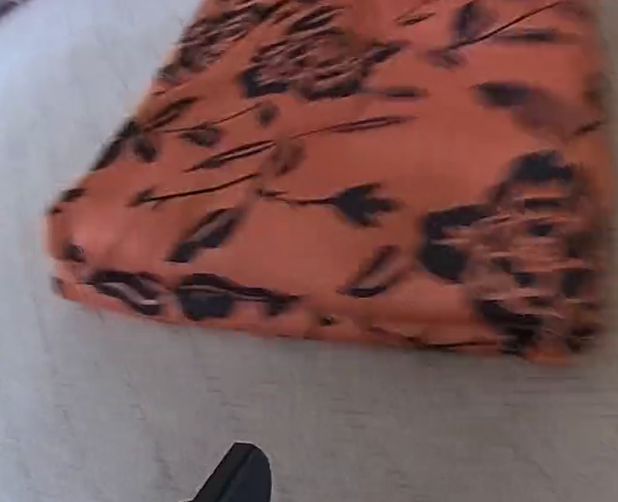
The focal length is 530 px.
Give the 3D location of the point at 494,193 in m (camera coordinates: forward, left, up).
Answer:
(0.170, -0.061, 0.020)

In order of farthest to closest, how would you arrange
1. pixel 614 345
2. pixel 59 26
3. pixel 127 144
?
pixel 59 26 > pixel 127 144 > pixel 614 345

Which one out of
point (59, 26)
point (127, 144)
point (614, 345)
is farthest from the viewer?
point (59, 26)

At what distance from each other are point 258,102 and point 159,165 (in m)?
0.054

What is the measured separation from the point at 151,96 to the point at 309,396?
17.6 cm

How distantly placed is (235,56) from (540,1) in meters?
0.164

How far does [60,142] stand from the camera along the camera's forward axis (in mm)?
376

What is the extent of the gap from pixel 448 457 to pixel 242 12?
280 millimetres

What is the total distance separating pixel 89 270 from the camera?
226 mm

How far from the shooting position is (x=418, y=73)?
0.742 ft

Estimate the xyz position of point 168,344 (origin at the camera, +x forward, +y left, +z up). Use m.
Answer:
(0.230, 0.064, -0.040)

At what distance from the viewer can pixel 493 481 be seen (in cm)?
15.7

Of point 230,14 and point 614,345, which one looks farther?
point 230,14

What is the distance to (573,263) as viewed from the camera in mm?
150

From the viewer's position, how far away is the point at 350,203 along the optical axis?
0.186 m

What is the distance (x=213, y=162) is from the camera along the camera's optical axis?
220mm

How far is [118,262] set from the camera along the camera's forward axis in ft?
0.700

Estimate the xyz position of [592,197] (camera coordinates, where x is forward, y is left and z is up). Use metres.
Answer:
(0.163, -0.096, 0.020)

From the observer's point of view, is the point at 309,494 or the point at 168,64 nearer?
the point at 309,494

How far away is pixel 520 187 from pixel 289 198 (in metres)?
0.082

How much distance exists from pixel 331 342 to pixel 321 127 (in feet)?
0.286

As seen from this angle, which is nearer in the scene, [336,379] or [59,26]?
[336,379]

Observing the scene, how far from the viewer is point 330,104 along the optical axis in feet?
0.748
